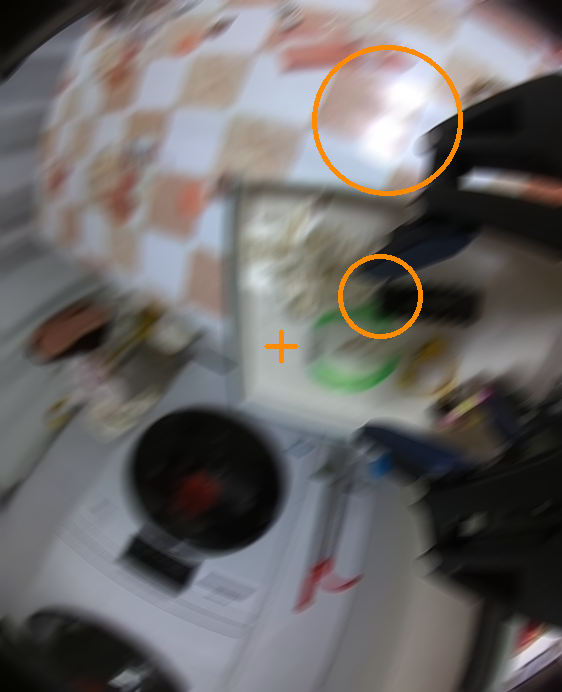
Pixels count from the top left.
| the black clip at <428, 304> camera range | 178 mm |
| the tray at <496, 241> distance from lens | 140 mm |
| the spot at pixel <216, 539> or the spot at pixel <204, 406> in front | the spot at pixel <216, 539> |
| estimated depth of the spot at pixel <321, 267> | 158 mm |
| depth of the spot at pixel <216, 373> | 1039 mm |
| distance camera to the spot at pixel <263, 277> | 162 mm |
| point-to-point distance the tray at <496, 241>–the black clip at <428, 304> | 76 mm |
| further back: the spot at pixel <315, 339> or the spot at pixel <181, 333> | the spot at pixel <181, 333> |
